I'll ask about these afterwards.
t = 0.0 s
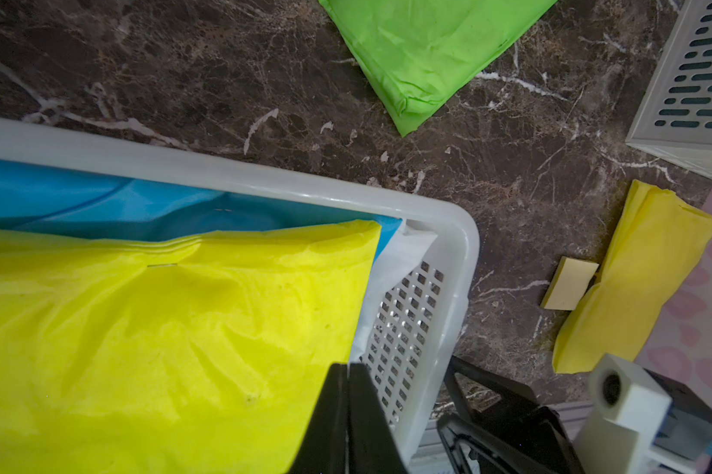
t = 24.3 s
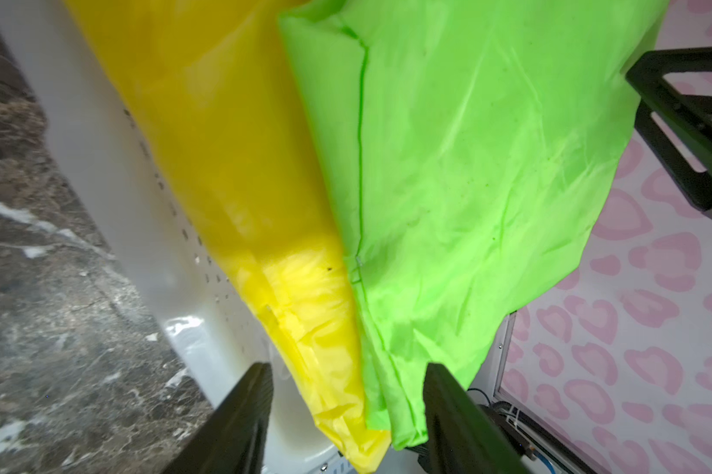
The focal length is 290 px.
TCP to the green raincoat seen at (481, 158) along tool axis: 0.049 metres
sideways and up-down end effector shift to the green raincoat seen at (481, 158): right 0.052 metres and up 0.055 metres
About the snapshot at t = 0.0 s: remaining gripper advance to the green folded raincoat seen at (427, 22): 0.198 metres
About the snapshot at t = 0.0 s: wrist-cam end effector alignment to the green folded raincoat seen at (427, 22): right 0.060 metres and up 0.110 metres
